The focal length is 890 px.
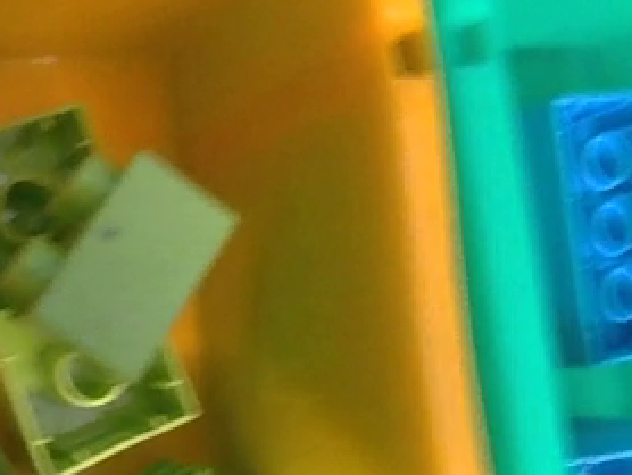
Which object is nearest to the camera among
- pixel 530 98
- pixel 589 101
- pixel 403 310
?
pixel 403 310

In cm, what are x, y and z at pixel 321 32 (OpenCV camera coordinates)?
(0.0, -3.2, 14.6)

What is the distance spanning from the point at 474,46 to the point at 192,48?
0.213 ft

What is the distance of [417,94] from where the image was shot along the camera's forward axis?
0.14 meters

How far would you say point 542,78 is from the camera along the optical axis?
0.25 m

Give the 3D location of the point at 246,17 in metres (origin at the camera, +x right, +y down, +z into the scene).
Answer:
(-0.013, -0.040, 0.165)

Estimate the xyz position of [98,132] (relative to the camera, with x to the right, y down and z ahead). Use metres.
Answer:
(-0.046, -0.022, 0.186)

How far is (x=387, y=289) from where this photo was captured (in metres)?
0.14

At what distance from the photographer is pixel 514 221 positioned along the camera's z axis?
140 mm

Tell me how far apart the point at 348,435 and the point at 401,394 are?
0.054ft

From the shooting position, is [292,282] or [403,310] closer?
[403,310]

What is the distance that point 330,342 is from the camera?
0.15 meters

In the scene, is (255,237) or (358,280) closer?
(358,280)

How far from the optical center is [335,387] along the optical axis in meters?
0.15

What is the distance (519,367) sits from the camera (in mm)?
137

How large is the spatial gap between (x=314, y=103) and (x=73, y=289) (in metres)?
0.05

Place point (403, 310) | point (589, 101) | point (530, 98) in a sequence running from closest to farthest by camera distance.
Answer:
point (403, 310), point (589, 101), point (530, 98)

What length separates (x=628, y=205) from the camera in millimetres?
232

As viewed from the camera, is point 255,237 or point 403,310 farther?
point 255,237

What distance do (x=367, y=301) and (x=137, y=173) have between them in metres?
0.04

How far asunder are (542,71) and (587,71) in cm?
1.4

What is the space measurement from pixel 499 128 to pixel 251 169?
0.05 metres

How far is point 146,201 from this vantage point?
136 millimetres
